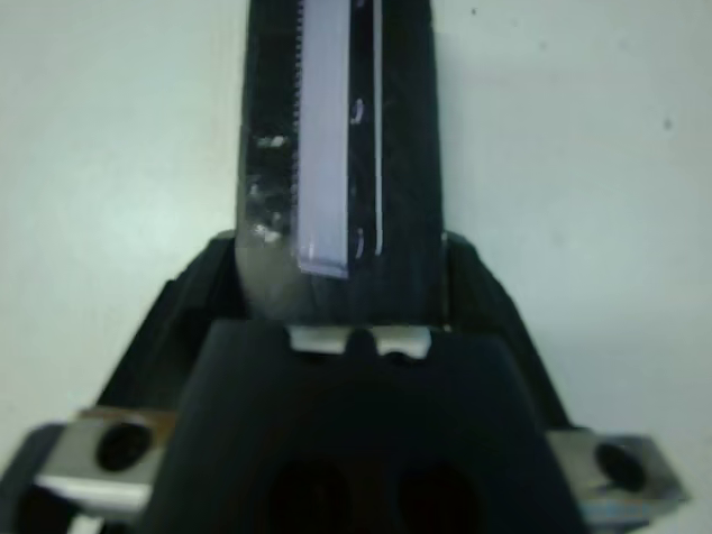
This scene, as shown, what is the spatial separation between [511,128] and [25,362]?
21.8 centimetres

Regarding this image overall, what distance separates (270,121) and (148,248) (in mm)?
69

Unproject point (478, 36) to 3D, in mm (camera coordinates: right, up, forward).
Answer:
(56, 106, 154)

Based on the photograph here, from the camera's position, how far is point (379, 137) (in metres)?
0.10

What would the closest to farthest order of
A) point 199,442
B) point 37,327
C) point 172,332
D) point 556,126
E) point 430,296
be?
point 199,442
point 172,332
point 430,296
point 37,327
point 556,126

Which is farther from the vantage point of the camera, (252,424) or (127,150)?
(127,150)

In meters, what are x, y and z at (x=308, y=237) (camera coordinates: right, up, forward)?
(-0.013, 0.008, 0.091)

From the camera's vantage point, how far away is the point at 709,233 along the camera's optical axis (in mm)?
172

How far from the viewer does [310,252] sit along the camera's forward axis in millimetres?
90

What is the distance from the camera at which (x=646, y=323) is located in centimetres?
16.1

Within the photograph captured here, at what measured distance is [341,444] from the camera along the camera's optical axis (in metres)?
0.04

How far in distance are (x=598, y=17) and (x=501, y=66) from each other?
64 mm

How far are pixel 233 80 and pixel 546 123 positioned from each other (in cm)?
14.1

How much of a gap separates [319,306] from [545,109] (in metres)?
0.15

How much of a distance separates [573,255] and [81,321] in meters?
0.20

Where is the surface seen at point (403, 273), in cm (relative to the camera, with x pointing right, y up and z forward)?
(1.3, -0.2, 9.0)

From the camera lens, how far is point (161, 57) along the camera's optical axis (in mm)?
128

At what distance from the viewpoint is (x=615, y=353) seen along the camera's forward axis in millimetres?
157

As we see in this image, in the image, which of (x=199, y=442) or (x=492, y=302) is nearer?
(x=199, y=442)

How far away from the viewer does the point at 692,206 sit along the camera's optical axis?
17.0 cm

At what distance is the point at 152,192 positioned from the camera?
0.407 ft

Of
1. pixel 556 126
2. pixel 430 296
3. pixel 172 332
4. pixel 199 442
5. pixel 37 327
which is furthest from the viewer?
pixel 556 126

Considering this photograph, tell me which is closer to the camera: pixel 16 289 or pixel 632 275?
pixel 16 289
